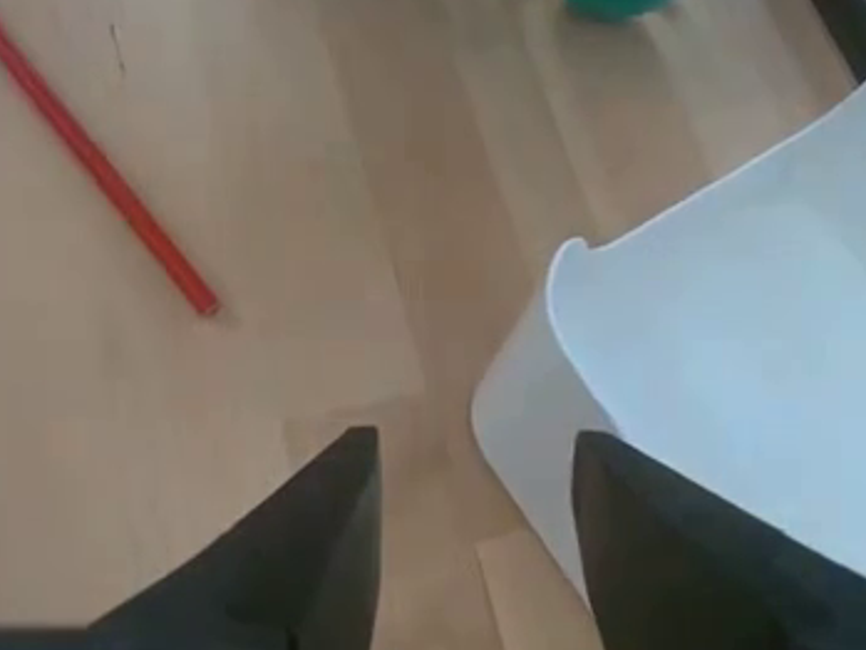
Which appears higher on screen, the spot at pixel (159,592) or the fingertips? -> the fingertips
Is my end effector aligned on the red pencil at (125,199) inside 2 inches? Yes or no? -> no
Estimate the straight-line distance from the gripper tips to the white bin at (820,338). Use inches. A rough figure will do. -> 9
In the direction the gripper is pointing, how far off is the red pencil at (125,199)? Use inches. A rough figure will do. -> 6
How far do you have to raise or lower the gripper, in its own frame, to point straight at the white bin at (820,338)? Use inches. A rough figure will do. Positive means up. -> -2
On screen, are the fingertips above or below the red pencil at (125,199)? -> below
